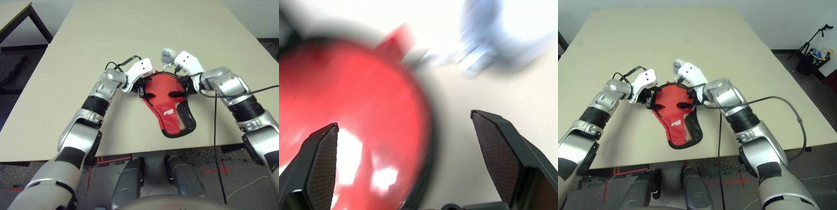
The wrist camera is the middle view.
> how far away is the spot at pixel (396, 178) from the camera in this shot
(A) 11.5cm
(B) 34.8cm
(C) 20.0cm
(C) 20.0cm
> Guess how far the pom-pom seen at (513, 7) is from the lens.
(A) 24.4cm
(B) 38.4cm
(A) 24.4cm
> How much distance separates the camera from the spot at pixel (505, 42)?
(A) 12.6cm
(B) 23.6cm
(B) 23.6cm
